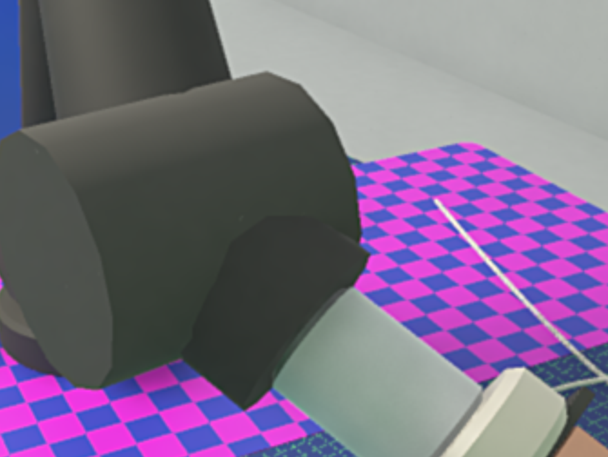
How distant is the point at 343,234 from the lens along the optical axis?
0.413m

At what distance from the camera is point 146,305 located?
0.364m

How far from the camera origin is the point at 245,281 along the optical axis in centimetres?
37.9

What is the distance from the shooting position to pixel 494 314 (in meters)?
0.795

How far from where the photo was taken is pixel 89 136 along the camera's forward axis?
1.226 feet

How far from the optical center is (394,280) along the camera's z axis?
2.761 feet

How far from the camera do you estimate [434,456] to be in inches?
14.91
